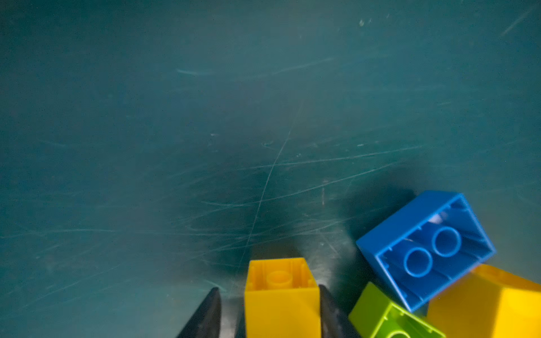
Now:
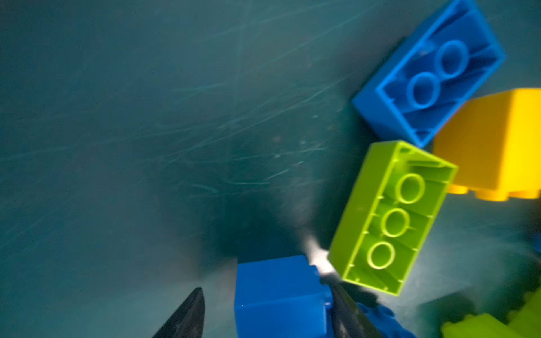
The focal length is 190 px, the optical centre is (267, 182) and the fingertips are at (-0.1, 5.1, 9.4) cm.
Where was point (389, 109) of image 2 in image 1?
[383, 272]
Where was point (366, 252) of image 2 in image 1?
out of view
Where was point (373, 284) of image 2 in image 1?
out of view
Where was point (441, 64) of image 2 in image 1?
[436, 243]
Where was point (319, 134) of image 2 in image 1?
[324, 260]
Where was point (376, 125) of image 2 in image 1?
[374, 269]
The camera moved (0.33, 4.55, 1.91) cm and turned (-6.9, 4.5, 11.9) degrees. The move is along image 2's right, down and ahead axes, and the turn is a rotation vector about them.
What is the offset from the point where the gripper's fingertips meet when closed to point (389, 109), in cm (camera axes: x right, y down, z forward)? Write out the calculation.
Match in image 1: (383, 272)
Lens distortion: small, but non-square pixels can throw off triangulation
Depth by eye ≈ 7.9 cm
Right of the camera = (x - centre x) × depth / focal length = (389 - 267) × 7.9 / 190 = 5.1 cm
Down from the camera = (y - centre y) × depth / focal length = (109 - 182) × 7.9 / 190 = -3.0 cm
Offset = (right, down, depth) - fingertips = (5.1, -3.0, 7.9) - (-0.1, 5.1, 9.4) = (5.2, -8.1, -1.5) cm
Between the fingers? no
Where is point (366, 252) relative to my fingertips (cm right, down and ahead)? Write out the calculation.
Match in image 1: out of view, so can't triangulate
Depth by eye ≈ 9.1 cm
Right of the camera ≈ 4.8 cm
Down from the camera ≈ 3.1 cm
Offset = (right, down, depth) - fingertips = (4.8, 3.1, 9.1) - (-0.1, 5.1, 9.4) = (4.9, -2.0, -0.3) cm
Between the fingers? no
